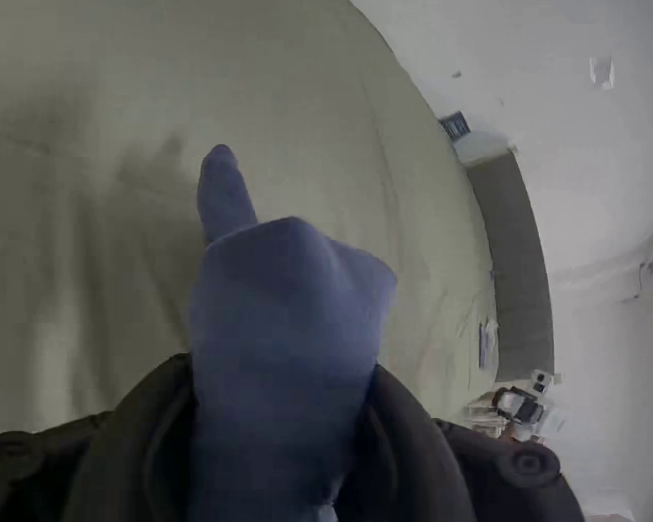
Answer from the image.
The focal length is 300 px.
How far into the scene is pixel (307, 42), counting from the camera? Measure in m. 0.333
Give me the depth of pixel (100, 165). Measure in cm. 12.3
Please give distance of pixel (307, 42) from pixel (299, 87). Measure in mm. 114
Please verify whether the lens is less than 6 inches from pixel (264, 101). no
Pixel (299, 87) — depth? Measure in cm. 29.2
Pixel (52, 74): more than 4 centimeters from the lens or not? yes
